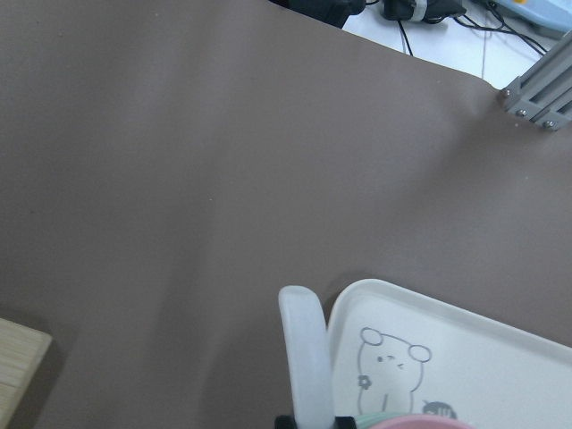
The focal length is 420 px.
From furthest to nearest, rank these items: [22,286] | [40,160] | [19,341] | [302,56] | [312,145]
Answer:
[302,56], [312,145], [40,160], [22,286], [19,341]

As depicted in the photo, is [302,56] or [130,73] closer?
[130,73]

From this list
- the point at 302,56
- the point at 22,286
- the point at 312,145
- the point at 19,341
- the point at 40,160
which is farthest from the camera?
the point at 302,56

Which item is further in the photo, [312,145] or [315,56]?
[315,56]

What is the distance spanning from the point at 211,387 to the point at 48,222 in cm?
16.4

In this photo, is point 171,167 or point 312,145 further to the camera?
point 312,145

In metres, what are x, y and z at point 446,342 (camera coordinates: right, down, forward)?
(0.128, 0.101, 0.332)

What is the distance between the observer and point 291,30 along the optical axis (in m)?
0.416

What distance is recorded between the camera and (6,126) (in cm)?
31.7

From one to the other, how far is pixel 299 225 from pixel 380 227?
7.1cm

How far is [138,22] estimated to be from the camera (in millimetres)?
379

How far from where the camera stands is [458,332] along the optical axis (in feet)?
1.106

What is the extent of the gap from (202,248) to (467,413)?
0.779 feet

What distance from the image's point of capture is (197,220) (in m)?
0.323

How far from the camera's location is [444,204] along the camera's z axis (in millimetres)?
380

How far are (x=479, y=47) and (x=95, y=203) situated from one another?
576mm

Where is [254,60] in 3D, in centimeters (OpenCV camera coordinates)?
(-3.0, -14.8, 39.2)

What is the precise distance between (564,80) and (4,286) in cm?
48.8

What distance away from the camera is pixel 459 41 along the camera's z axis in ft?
1.995

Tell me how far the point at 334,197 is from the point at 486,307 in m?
0.159

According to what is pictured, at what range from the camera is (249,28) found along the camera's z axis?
1.329ft

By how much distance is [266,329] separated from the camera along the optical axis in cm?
30.5

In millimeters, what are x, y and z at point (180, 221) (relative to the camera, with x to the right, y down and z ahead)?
(-82, 3, 320)
